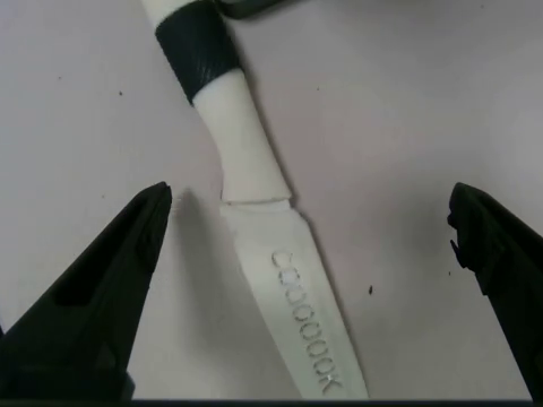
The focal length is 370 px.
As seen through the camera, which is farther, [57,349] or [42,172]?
[42,172]

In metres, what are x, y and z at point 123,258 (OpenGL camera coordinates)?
(-0.034, -0.013, -0.086)

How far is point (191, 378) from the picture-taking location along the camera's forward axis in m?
0.142

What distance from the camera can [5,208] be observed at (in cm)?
14.9

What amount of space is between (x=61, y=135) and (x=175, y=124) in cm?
4.5

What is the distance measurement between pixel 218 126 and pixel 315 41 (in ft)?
0.144

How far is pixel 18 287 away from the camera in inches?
6.01

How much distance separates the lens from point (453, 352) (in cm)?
12.9

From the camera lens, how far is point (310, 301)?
0.128m

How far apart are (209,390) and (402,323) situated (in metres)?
0.077

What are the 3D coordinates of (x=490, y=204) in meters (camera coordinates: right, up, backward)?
(0.060, 0.000, -0.098)

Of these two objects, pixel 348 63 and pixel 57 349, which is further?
pixel 348 63

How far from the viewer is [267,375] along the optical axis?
5.37 inches

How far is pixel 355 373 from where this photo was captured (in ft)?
0.426

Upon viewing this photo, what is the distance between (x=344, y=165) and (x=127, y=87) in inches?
3.22

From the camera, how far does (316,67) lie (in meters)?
0.126
